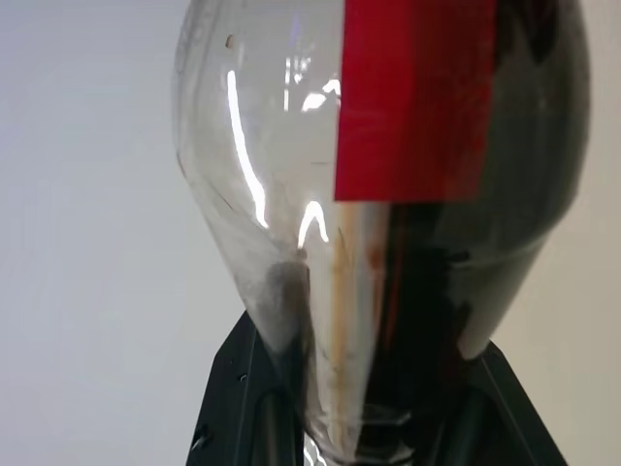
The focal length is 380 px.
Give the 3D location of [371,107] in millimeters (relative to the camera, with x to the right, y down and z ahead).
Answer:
(19, -41, 124)

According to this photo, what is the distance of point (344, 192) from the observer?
122mm

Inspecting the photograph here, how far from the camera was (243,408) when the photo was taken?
0.200ft

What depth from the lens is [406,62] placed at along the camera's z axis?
0.12 m

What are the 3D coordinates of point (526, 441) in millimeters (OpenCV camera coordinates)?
(34, 33, 61)

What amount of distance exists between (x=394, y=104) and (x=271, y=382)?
0.316ft

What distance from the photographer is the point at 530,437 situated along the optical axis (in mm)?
61

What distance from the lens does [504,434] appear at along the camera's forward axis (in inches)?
2.43

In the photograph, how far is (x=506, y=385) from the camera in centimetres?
6.9

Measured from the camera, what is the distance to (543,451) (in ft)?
0.20

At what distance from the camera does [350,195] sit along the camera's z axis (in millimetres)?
123

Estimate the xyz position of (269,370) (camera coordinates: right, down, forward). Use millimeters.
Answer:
(-8, 24, 68)

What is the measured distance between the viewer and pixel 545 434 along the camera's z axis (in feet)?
0.21
